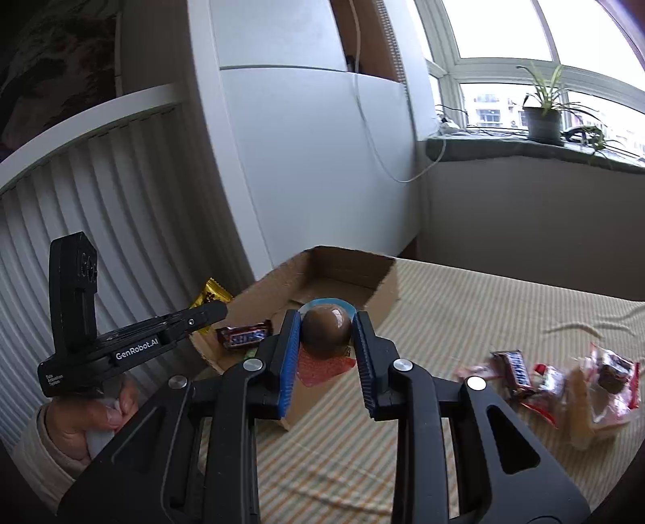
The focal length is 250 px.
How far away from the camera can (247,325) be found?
13.45 inches

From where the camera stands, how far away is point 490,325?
0.26m

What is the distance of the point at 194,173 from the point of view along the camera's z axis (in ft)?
1.15

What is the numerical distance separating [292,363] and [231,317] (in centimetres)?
27.0

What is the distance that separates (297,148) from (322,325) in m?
0.35

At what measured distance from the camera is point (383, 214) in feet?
2.07

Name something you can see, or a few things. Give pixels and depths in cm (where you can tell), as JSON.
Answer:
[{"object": "brown ball-shaped chocolate", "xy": [327, 330], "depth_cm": 10.5}, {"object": "white cabinet", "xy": [306, 161], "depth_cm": 40.9}, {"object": "potted plant", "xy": [542, 113]}, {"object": "brown cake", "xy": [613, 371]}, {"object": "dark bar", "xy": [514, 373], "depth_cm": 17.4}]

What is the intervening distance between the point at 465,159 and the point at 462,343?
1.989 feet

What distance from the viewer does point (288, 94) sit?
34.8 centimetres

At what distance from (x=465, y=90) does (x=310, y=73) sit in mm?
1252

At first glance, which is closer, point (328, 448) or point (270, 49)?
point (328, 448)

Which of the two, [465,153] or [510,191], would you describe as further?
[465,153]

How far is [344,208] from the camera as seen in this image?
0.51 meters

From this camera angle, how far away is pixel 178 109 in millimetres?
302

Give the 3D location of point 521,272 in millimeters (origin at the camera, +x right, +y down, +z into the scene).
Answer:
(649, 58, 622)

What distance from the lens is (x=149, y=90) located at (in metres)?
0.21

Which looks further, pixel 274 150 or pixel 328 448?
pixel 274 150

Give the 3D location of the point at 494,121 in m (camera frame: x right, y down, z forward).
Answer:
(0.967, -0.755, 1.013)
